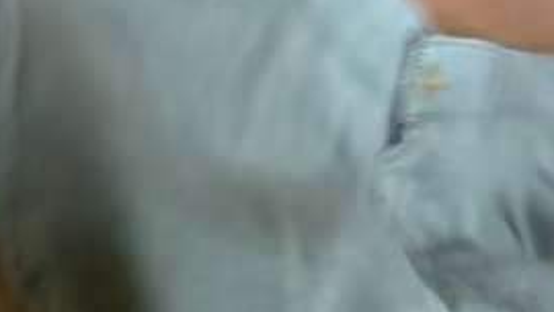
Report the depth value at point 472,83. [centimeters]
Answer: Depth: 36.1 centimeters.
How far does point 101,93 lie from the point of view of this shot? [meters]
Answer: Depth: 0.182 meters.
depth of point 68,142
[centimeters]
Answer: Close to 17.8 centimeters.
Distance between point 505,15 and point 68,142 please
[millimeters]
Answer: Straight line: 284 millimeters.
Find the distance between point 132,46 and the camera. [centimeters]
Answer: I'd say 19.1 centimeters.
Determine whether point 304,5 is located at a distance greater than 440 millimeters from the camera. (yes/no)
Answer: no
